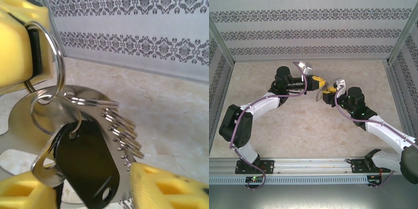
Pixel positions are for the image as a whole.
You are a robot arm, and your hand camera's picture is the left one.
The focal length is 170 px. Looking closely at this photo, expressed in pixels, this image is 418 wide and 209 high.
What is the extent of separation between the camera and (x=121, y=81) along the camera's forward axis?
1.847ft

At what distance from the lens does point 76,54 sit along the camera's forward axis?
2.635ft

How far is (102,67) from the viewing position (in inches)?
26.03

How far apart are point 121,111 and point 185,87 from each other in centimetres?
19.1

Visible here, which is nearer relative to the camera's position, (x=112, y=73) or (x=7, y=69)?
(x=7, y=69)

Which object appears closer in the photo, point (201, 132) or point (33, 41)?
point (33, 41)

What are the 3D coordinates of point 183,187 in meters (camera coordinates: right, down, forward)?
(0.030, 0.032, 0.067)

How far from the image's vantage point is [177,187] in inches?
2.77

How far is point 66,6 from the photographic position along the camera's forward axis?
2.178ft

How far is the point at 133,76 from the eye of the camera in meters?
0.57

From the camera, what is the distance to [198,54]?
0.48 meters

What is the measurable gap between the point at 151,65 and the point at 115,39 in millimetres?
161

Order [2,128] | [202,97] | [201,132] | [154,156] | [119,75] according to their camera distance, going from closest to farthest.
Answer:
1. [154,156]
2. [201,132]
3. [202,97]
4. [2,128]
5. [119,75]

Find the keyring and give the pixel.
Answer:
[59,53]

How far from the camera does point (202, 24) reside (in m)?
0.43

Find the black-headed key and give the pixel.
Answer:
[86,161]

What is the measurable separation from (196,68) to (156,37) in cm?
14.8

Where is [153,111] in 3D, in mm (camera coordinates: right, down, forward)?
(124, 17, 438)

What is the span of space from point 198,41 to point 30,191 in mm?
521
